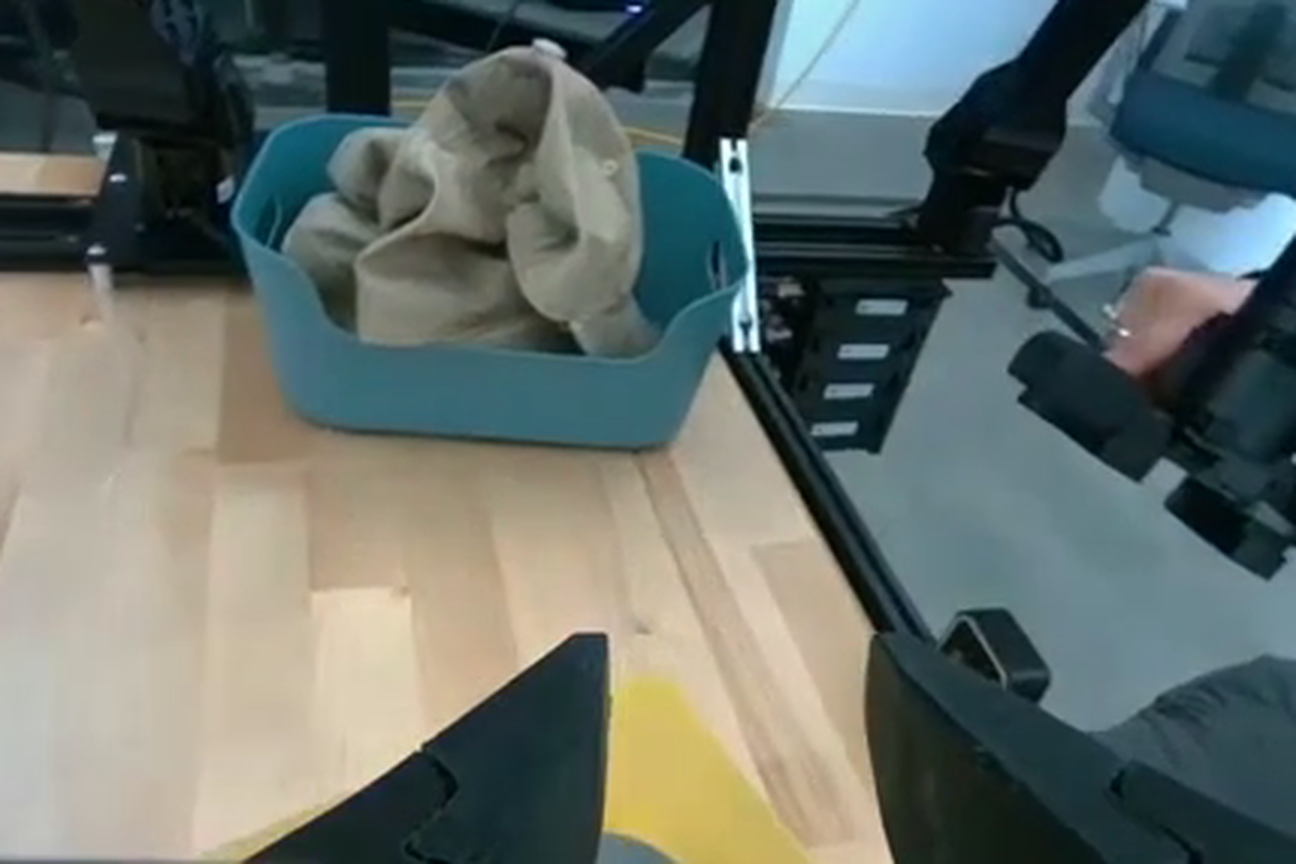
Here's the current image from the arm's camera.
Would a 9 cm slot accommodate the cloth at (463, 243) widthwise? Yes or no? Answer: No.
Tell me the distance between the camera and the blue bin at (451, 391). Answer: 54.0 cm.
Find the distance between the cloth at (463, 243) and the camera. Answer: 51.2 cm.
